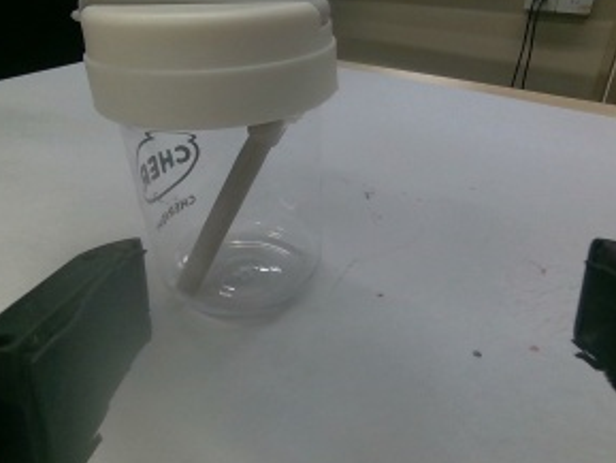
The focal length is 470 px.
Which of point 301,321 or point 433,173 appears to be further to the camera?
point 433,173

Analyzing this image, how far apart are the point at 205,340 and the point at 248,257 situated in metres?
0.04

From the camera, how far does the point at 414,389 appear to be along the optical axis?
0.17m

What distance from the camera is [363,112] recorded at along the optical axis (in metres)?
0.43

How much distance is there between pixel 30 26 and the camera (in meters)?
0.68

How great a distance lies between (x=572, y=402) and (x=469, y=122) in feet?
0.95

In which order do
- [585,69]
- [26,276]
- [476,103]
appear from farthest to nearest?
[585,69] > [476,103] > [26,276]

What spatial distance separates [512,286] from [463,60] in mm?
1432

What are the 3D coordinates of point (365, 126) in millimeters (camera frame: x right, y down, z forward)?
(50, -90, 396)

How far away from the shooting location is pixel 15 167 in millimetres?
329

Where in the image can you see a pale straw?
(229, 212)

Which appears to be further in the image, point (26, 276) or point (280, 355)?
point (26, 276)

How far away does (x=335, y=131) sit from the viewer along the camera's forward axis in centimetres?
39.2

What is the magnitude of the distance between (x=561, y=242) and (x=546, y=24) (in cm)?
133.7

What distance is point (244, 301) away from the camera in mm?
204

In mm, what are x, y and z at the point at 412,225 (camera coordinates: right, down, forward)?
(60, -4, 264)

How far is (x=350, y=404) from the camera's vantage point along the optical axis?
0.17 m

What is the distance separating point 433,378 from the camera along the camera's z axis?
0.17m
